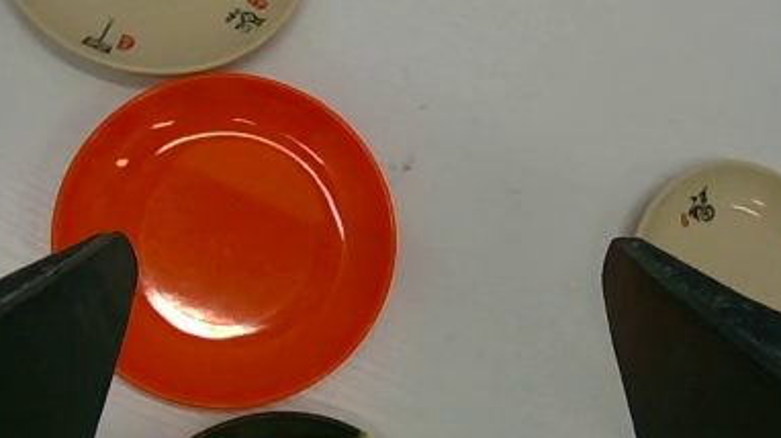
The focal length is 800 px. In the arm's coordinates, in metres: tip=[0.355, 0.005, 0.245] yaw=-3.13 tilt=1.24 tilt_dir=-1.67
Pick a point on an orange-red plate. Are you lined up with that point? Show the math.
Orange-red plate: at (225, 238)
Where the gripper would land, going straight down: (232, 360)
Error right in the picture ≈ -0.006 m
Error up in the picture ≈ 0.055 m
Picture right, in the arm's axes = (cos(yaw), sin(yaw)) = (cos(-3.13), sin(-3.13)) = (-1.000, -0.012)
Picture up, in the arm's axes = (-sin(yaw), cos(yaw)) = (0.012, -1.000)
Move = error right * picture right + error up * picture up = -0.006 * (-1.000, -0.012) + 0.055 * (0.012, -1.000) = (0.007, -0.055) m
Target = tip + move = (0.355, 0.005) + (0.007, -0.055) = (0.362, -0.050) m
Distance to move = sqrt(0.007^2 + (-0.055)^2) = 0.055 m
Lined up (within 0.02 m)? 0.055 >= 0.02, so no
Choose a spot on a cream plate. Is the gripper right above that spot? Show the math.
Cream plate: at (753, 248)
Where the gripper would land, going straight down: (232, 360)
Error right in the picture ≈ 0.284 m
Error up in the picture ≈ 0.069 m
Picture right, in the arm's axes = (cos(yaw), sin(yaw)) = (cos(-3.13), sin(-3.13)) = (-1.000, -0.012)
Picture up, in the arm's axes = (-sin(yaw), cos(yaw)) = (0.012, -1.000)
Move = error right * picture right + error up * picture up = 0.284 * (-1.000, -0.012) + 0.069 * (0.012, -1.000) = (-0.283, -0.072) m
Target = tip + move = (0.355, 0.005) + (-0.283, -0.072) = (0.072, -0.067) m
Distance to move = sqrt((-0.283)^2 + (-0.072)^2) = 0.292 m
Lined up (within 0.02 m)? 0.292 >= 0.02, so no
